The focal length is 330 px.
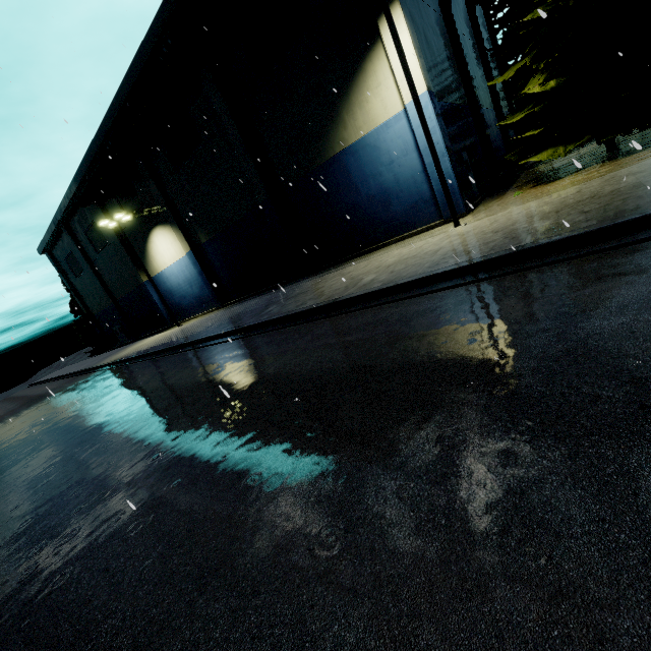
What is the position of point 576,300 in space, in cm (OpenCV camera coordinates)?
(305, -30, 396)

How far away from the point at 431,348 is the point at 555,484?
2.50 m

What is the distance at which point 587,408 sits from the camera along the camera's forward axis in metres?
2.45

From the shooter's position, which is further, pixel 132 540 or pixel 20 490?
pixel 20 490

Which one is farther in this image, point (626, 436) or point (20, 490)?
point (20, 490)

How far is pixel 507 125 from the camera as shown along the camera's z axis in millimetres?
14219

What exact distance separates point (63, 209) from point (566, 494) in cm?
4464

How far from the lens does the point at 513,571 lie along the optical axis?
172cm

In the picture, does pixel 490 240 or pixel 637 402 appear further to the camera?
pixel 490 240

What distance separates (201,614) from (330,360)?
12.5 feet

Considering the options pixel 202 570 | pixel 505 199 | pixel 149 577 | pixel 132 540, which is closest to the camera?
pixel 202 570

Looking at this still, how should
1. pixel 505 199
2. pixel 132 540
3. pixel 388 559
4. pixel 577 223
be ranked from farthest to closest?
pixel 505 199 > pixel 577 223 > pixel 132 540 > pixel 388 559

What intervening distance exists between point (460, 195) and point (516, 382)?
13.2 metres

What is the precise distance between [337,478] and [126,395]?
34.1 ft

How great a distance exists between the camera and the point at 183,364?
1144 cm

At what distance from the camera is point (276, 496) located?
10.00 ft

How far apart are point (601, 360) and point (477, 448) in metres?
1.41

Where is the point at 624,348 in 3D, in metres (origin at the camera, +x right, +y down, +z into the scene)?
(2.63, 0.20, 2.86)

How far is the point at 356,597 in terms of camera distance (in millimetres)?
1931

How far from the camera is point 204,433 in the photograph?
5102 mm

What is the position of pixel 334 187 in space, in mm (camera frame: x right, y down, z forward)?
(466, -7430, 17547)

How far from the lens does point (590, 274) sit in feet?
14.5

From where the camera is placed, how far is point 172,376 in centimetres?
1031
